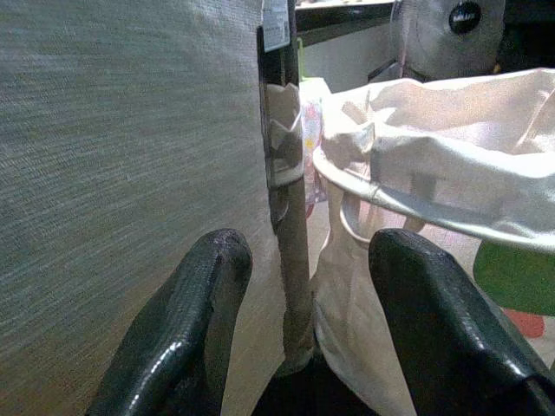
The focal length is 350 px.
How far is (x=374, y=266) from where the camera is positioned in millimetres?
105

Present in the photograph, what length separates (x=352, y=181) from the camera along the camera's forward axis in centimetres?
34.4

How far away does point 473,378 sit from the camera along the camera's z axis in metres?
0.058

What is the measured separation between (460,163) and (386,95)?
228mm

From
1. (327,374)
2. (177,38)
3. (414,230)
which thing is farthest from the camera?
(327,374)

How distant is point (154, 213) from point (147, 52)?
57 mm

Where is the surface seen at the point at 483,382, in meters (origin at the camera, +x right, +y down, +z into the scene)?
(0.033, 0.028, 0.057)

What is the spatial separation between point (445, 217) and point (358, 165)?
98 millimetres

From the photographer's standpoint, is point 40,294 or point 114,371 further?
point 40,294

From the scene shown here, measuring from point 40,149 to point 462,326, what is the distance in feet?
0.352

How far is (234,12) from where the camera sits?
163 millimetres

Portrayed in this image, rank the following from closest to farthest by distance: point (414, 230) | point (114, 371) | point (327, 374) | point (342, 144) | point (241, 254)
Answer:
1. point (114, 371)
2. point (241, 254)
3. point (414, 230)
4. point (342, 144)
5. point (327, 374)

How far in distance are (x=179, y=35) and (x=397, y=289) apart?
0.117 m

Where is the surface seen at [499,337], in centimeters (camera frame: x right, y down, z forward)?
(3.7, 2.2, 5.9)

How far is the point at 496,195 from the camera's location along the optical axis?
0.825 ft

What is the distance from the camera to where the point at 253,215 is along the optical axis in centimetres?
21.3

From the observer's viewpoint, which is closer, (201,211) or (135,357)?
(135,357)

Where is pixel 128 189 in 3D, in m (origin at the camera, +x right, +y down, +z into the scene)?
(-0.052, -0.006, 0.120)

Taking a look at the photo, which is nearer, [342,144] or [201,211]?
[201,211]

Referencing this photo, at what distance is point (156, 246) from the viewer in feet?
0.444

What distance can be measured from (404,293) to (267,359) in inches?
8.47

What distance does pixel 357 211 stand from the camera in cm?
34.2

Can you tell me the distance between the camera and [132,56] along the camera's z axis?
0.374 feet
